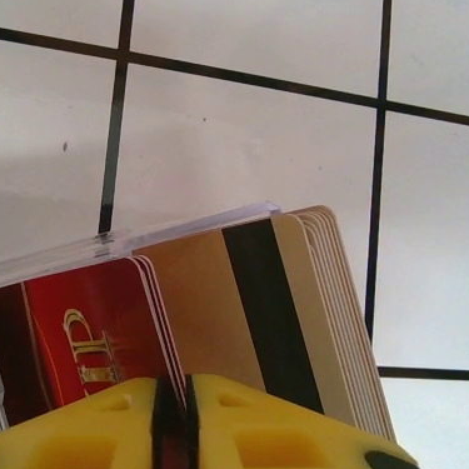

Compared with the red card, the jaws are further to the right in the image.
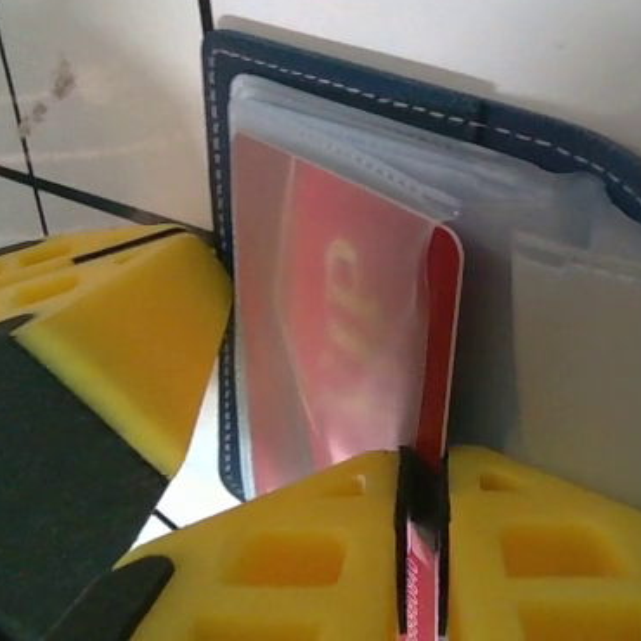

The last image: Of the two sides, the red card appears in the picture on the right.
